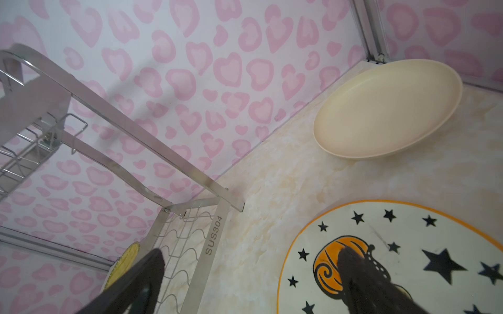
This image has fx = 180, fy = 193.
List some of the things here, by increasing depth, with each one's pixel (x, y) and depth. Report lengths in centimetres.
white star-patterned placemat: [445, 264]; 15.8 cm
cream plate: [386, 109]; 29.8 cm

